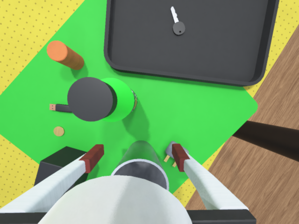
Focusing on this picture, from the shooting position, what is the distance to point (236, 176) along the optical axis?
1.273 metres

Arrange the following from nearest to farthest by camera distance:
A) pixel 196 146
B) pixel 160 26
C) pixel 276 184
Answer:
pixel 160 26 → pixel 196 146 → pixel 276 184

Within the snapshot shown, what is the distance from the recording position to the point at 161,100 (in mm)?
229

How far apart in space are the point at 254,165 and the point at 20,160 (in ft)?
6.191

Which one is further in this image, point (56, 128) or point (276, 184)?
point (276, 184)

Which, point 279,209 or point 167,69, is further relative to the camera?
point 279,209

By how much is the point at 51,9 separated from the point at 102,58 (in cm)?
12.3

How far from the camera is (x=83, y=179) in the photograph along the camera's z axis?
0.216 meters

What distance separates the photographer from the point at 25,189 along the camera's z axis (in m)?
0.233

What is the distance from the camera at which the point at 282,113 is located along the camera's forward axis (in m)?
1.225

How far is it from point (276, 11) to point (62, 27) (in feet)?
1.319

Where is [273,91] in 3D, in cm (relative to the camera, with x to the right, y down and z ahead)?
(135.3, -22.2, 119.5)

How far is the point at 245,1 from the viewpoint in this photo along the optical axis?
215 mm

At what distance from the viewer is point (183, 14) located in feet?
0.694

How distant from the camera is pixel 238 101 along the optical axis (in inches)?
9.33

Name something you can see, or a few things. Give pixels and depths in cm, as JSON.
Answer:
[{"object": "coin", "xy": [58, 131], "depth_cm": 22.2}, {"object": "plug", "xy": [60, 108], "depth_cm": 21.2}, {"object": "tray", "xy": [202, 44], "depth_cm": 21.9}, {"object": "bottle", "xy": [101, 99], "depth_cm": 7.4}, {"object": "key", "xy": [177, 24], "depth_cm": 21.0}, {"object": "cylinder", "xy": [64, 55], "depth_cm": 16.6}]

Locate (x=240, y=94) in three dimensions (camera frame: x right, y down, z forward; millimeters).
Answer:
(196, -38, 236)

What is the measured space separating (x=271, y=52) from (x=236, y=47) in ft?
0.267
